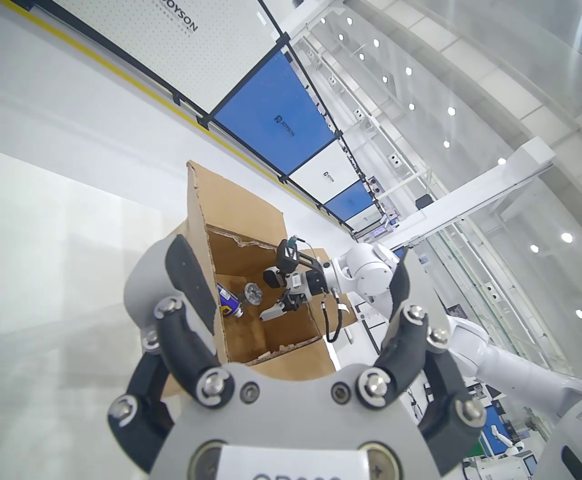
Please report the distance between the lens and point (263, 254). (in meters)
It's about 0.54 meters away.

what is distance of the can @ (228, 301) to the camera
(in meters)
It's 0.48 meters away.

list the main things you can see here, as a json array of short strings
["gripper", "cardboard box", "robot arm", "partition panels", "ceiling lights", "floor", "yellow line"]

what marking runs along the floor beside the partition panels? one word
line

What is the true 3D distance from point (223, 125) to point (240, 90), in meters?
My estimate is 0.42 meters.

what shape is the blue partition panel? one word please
rectangle

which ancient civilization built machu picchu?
the inca

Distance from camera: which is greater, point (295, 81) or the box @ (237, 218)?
Point (295, 81) lies farther out.

